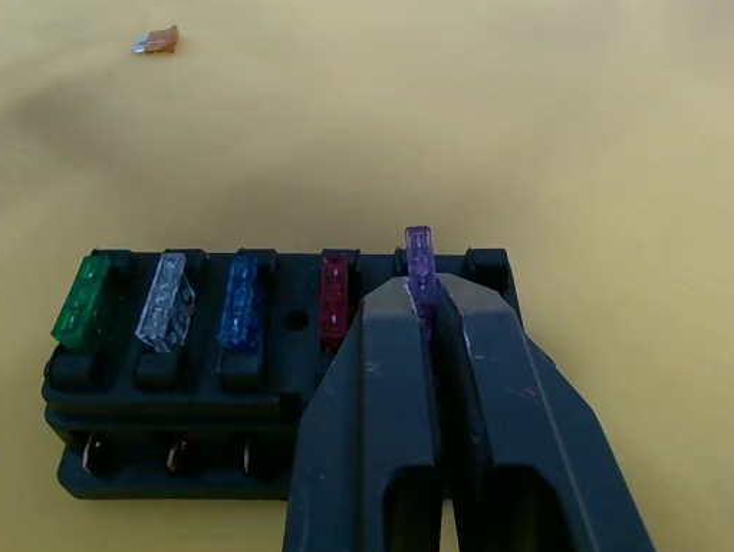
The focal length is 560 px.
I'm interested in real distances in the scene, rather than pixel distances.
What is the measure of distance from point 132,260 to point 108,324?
0.65 inches

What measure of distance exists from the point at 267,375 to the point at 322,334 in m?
0.014

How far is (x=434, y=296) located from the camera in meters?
0.091

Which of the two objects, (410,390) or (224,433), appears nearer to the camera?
(410,390)

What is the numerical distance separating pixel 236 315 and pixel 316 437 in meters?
0.060

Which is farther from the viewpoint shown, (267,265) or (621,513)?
(267,265)

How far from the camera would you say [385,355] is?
69mm

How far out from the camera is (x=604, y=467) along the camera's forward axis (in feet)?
0.198

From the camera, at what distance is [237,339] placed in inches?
4.51

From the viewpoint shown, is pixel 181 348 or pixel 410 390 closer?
pixel 410 390

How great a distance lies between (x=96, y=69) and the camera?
0.239 meters

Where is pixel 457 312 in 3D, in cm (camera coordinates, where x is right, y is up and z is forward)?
(1.2, -0.5, 7.7)

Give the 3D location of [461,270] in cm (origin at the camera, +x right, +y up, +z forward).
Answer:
(2.3, 0.1, 13.5)

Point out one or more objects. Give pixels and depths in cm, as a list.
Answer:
- purple fuse (418, 259): 10.2 cm
- orange-brown fuse (155, 39): 24.9 cm

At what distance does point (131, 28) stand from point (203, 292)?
0.191 m

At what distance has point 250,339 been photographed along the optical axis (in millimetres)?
116

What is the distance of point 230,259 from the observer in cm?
13.7

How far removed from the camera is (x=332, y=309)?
121 mm
